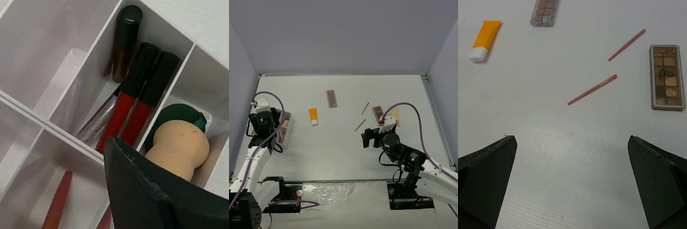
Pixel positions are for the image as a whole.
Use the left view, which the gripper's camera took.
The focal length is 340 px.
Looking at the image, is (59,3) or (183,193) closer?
(183,193)

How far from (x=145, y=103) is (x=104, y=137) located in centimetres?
4.5

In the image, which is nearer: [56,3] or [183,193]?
[183,193]

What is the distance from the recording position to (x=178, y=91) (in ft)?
0.953

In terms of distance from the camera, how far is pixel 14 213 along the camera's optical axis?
0.228 m

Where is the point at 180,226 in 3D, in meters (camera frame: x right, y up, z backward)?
(0.012, -0.022, -0.070)

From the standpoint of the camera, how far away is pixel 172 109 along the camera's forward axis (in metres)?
0.265

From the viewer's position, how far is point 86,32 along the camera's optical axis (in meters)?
0.276

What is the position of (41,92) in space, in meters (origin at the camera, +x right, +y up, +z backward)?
(-0.065, 0.020, -0.292)

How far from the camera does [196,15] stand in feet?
1.071

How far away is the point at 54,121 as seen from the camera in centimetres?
19.2

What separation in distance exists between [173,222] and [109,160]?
0.239 feet

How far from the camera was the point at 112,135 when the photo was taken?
264mm

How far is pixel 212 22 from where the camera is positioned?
1.068 ft

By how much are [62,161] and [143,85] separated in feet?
0.300

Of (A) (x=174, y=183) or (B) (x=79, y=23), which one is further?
(B) (x=79, y=23)

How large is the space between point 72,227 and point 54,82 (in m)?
0.125
